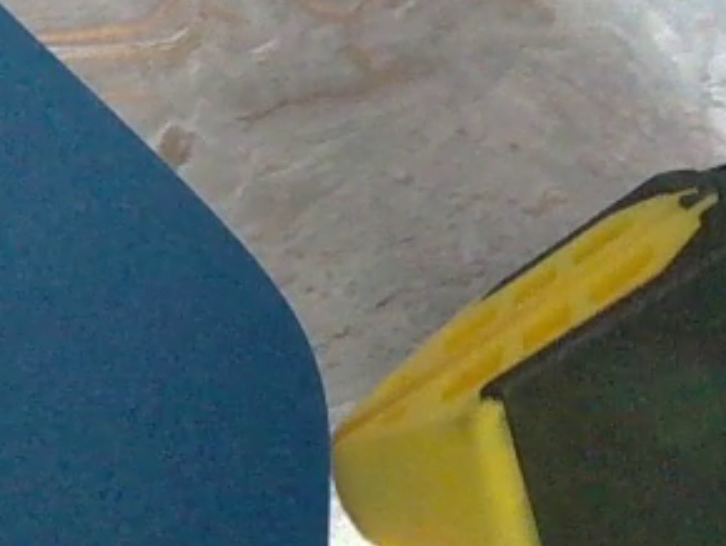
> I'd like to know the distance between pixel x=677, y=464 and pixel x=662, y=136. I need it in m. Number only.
0.145
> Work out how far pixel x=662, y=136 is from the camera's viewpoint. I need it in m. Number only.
0.244
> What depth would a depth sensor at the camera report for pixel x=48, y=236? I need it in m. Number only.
0.146
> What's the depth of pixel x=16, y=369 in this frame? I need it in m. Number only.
0.143
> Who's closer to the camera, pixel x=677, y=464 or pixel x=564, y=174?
pixel x=677, y=464
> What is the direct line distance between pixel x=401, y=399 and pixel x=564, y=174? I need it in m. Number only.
0.099
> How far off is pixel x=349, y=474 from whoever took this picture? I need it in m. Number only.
0.145
